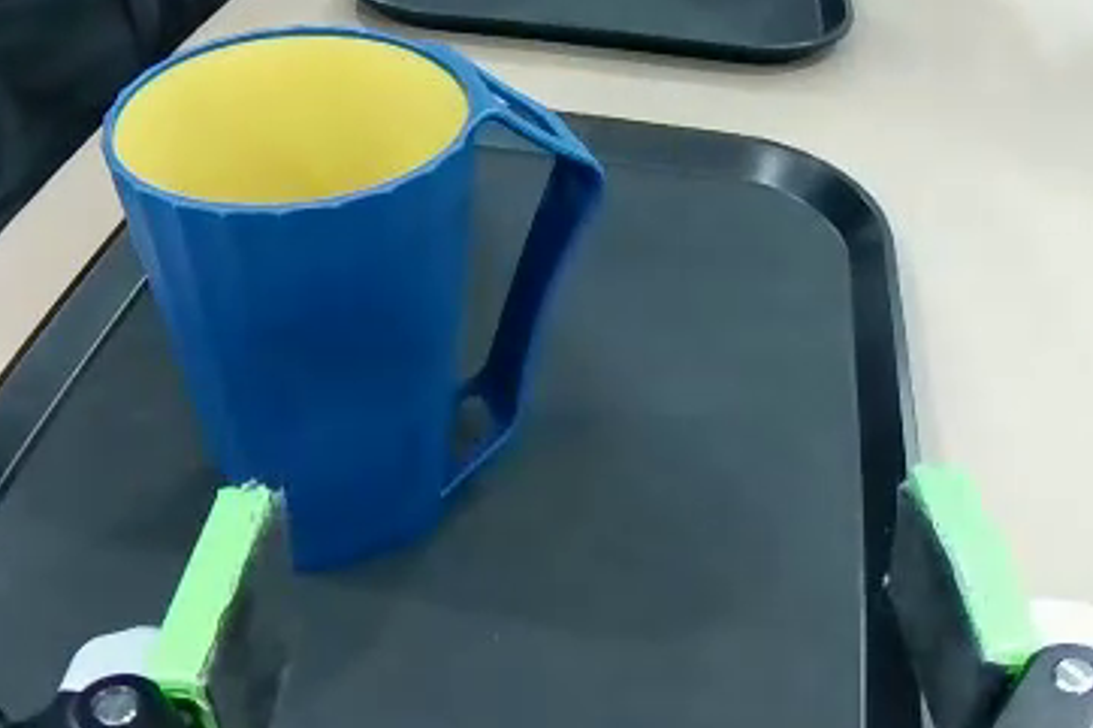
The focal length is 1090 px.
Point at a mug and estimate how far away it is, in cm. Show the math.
Position in the image: (297, 161)
Edge pixels: (173, 343), (601, 185)
Size in pixels = √((601 - 173)² + (343 - 185)²) = 456 px
True size ≈ 10.4 cm
Depth = focal length × true size / size in pixels = 1090 × 10.4 / 456 = 24.9 cm
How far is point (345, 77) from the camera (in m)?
0.249
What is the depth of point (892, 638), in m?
0.250
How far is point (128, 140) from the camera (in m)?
0.213
